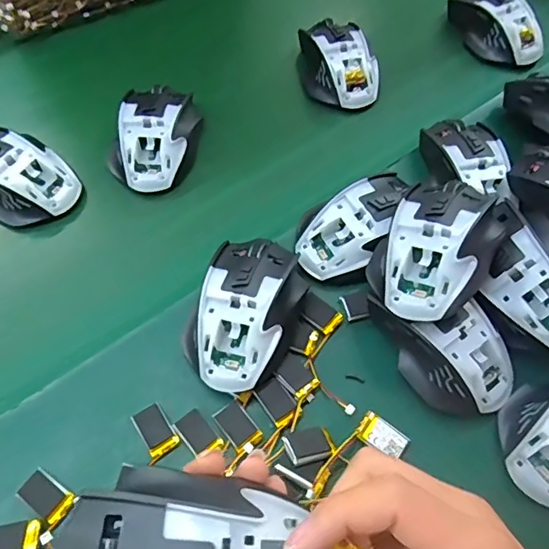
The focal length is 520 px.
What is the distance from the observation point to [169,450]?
0.337m

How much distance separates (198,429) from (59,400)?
0.099m

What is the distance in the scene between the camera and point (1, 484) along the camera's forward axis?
0.324 metres

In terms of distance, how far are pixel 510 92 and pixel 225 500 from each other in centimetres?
43.8

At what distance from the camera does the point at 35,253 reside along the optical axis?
0.442 m

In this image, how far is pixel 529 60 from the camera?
1.791ft

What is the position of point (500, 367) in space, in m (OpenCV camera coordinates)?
(0.155, 0.064, 0.356)

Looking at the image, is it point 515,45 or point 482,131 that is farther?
point 515,45

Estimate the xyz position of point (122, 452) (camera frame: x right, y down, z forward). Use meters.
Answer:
(-0.100, 0.116, 0.339)

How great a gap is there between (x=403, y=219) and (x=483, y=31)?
12.72 inches

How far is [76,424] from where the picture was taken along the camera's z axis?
0.346 m

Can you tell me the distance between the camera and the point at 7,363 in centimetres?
41.7

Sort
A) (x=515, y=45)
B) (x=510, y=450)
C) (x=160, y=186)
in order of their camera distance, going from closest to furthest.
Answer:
(x=510, y=450) → (x=160, y=186) → (x=515, y=45)

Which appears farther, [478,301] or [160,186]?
[160,186]

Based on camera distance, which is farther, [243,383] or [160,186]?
[160,186]

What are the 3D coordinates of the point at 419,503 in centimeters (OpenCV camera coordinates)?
(5.4, 8.4, 19.1)

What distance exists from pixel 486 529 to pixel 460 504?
0.013 m

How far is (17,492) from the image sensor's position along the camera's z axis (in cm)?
31.8

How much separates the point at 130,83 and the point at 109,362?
0.608m

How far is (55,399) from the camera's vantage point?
353 millimetres

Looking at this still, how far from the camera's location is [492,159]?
41.9 cm

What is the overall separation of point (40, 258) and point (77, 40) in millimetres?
485

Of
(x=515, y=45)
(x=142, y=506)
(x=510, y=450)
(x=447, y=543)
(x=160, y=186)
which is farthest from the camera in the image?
(x=515, y=45)
